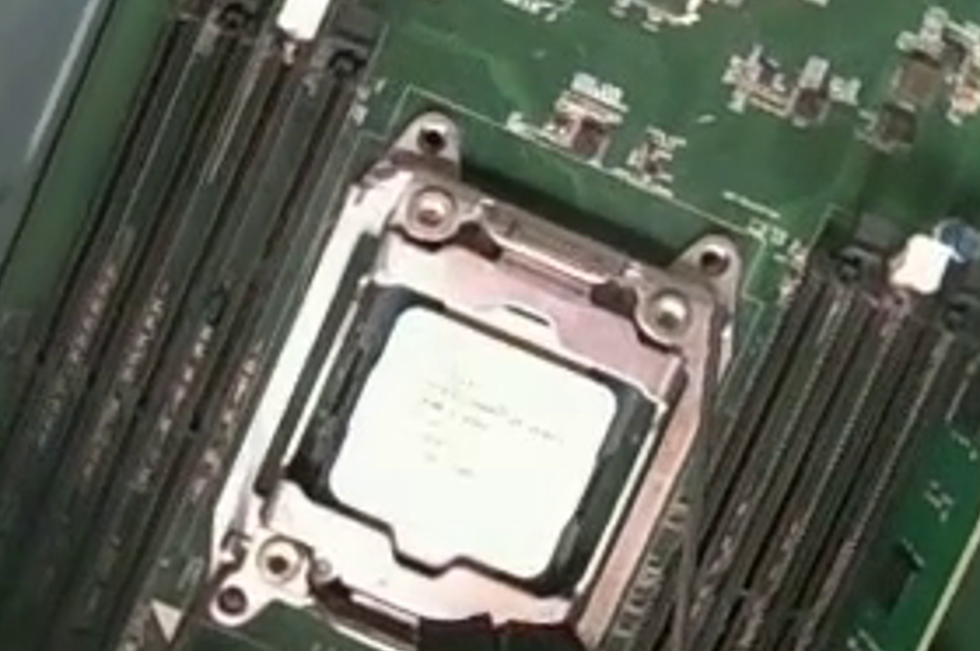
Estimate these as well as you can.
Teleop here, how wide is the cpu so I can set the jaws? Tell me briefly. 4.5 centimeters wide.
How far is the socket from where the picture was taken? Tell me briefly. Depth: 25.2 centimeters.
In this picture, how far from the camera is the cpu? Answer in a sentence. I'd say 25.2 centimeters.
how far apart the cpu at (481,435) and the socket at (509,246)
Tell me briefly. 3.5 centimeters
